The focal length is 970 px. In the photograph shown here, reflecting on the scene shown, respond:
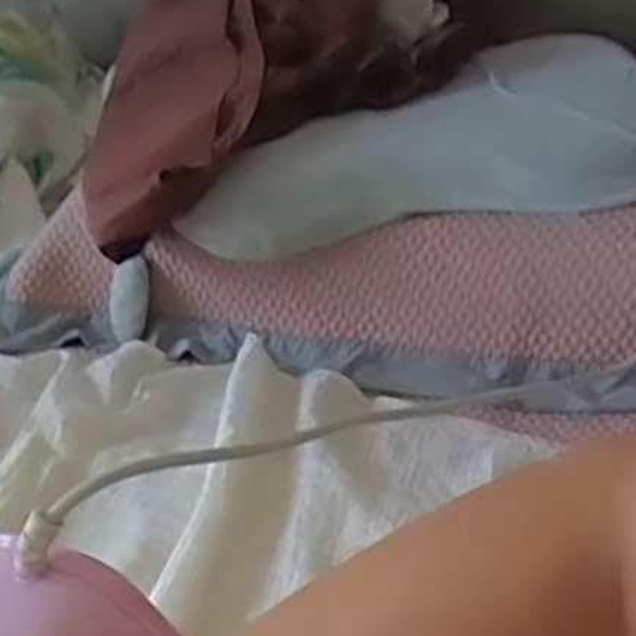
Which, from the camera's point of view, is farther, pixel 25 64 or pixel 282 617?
pixel 25 64

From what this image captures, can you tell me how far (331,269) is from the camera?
0.718 meters

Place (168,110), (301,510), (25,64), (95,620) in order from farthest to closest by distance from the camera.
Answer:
(25,64) → (168,110) → (301,510) → (95,620)

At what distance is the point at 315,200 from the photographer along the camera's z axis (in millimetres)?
704

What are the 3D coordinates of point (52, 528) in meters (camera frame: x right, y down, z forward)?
(-0.105, 0.083, 0.374)

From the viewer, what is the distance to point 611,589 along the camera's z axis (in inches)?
10.27

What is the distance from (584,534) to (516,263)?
1.354 feet

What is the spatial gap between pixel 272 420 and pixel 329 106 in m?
0.243

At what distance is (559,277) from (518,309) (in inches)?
1.39

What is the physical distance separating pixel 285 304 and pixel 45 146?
307 mm

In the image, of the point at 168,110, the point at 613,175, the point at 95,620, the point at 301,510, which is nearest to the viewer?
the point at 95,620

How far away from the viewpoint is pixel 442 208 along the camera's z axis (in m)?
0.702

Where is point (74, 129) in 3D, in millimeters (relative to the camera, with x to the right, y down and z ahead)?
(-226, -174, 909)

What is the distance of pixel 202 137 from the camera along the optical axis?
0.717m

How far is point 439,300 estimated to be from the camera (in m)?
0.694

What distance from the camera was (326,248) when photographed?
0.717 m

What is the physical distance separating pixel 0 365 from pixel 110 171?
0.173m

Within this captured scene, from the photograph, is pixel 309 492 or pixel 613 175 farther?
pixel 613 175

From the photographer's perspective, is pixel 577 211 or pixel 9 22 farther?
pixel 9 22

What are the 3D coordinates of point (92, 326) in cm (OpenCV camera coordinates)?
(-18.2, 0.7, 77.9)

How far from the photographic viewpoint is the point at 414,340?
0.710m

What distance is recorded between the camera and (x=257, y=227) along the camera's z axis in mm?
716

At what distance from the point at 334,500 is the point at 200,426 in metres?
0.140
